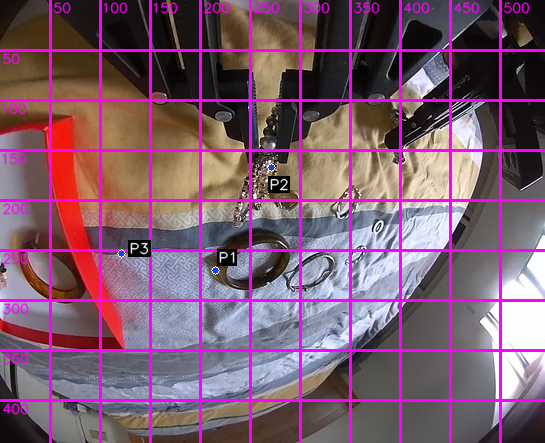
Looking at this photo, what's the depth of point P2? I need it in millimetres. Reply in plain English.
Roughly 122mm from the viewpoint.

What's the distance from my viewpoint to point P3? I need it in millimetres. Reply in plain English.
Close to 133mm.

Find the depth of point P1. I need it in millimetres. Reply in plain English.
Around 189mm.

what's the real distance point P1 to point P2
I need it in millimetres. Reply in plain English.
It's about 118mm.

